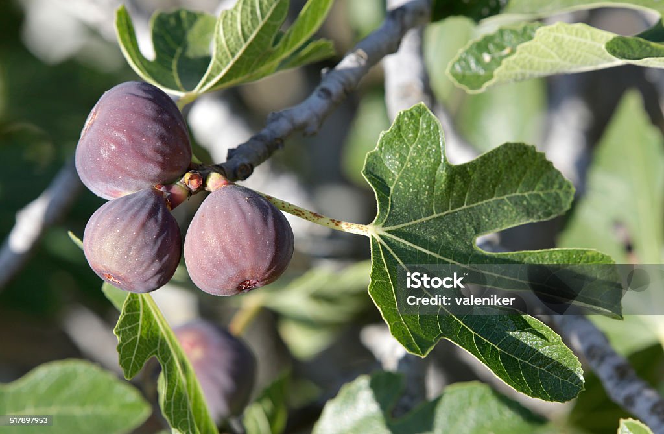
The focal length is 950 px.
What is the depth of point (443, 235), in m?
0.389
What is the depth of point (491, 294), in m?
0.405
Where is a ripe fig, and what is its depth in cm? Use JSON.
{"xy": [131, 141], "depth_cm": 36.0}
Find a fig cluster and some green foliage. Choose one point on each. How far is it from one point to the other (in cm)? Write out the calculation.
Fig cluster: pixel (143, 204), depth ~ 35.5 cm
Green foliage: pixel (449, 236), depth ~ 38.9 cm
Offset across the image ~ 12.0 cm
Depth offset = 38.9 - 35.5 = 3.4 cm
Distance = sqrt(offset across the image**2 + depth offset**2) = sqrt(12.0**2 + 3.4**2) = 12.5 cm
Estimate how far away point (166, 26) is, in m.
0.482
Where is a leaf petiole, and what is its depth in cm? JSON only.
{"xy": [320, 218], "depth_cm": 38.3}
